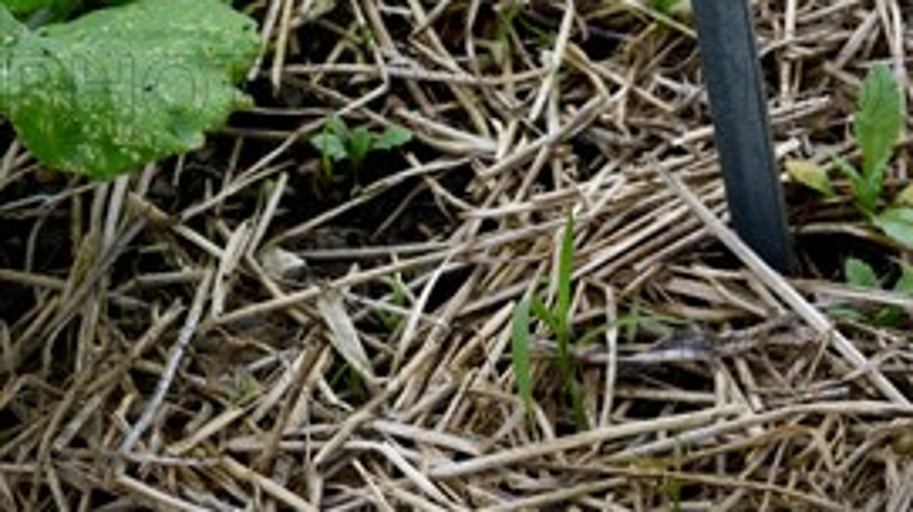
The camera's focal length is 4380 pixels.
Q1. distance from camera to the weed seedling located at 554,328? In mm, please. Number only.
A1. 1093

